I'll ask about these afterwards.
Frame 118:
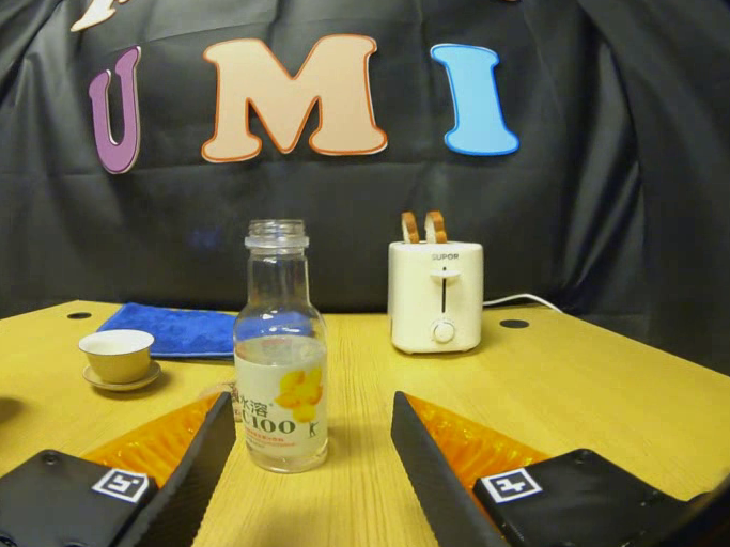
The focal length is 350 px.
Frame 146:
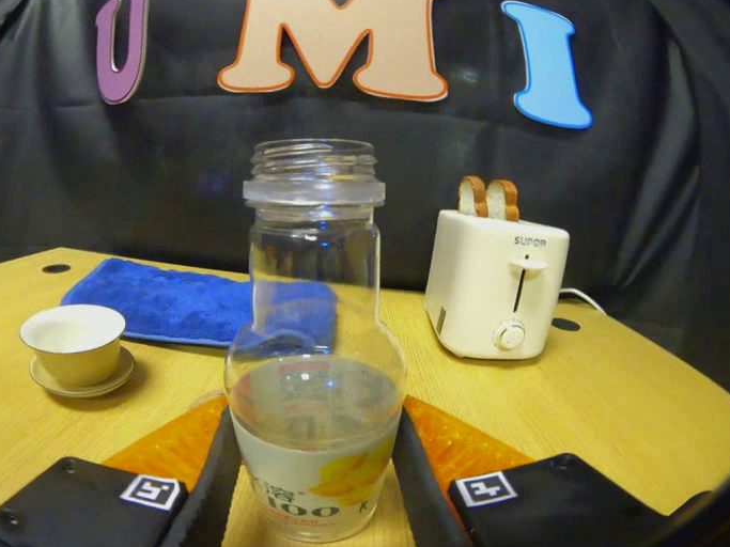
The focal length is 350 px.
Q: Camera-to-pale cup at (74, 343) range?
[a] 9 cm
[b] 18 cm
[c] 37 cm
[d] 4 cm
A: b
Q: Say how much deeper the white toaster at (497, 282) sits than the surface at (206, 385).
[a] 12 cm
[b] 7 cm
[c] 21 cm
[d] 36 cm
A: b
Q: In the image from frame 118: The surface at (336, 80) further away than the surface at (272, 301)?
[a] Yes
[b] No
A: a
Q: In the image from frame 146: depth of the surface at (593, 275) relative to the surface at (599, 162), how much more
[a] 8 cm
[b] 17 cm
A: a
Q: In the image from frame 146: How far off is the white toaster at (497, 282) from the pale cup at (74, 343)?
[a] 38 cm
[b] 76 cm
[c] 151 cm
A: a
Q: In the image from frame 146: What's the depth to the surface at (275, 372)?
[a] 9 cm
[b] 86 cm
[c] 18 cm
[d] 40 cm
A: a
